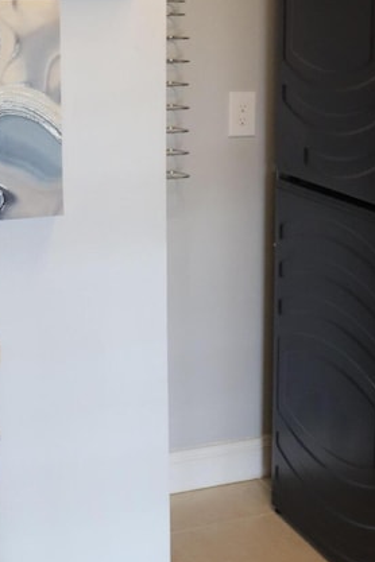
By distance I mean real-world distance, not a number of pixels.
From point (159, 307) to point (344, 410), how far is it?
0.72 metres

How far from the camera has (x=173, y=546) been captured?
310cm

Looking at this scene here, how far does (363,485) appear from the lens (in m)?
2.71

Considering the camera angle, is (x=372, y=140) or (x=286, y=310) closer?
(x=372, y=140)

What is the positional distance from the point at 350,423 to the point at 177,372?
0.70 meters

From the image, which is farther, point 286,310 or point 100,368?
point 286,310

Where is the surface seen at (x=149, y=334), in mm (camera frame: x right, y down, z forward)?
(-77, 108, 2283)

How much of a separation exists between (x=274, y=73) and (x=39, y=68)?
130cm

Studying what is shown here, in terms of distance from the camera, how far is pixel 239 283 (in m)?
3.34

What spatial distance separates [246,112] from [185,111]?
0.19 metres

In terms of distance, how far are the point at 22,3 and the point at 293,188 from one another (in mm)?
1151

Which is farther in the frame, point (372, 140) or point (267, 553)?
point (267, 553)

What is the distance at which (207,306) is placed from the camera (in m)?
3.31

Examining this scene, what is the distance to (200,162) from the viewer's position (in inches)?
126

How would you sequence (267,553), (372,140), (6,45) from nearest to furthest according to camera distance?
(6,45), (372,140), (267,553)

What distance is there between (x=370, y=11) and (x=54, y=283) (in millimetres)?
966

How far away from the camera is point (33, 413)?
7.32 ft

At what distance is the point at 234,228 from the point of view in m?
3.29

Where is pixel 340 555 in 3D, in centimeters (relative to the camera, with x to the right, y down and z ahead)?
(39, 71, 290)

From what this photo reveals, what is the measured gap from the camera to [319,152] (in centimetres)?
281

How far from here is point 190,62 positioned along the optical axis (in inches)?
124

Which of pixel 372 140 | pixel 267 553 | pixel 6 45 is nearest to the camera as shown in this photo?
pixel 6 45

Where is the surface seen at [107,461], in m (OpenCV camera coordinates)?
(-0.16, 0.37, 2.31)
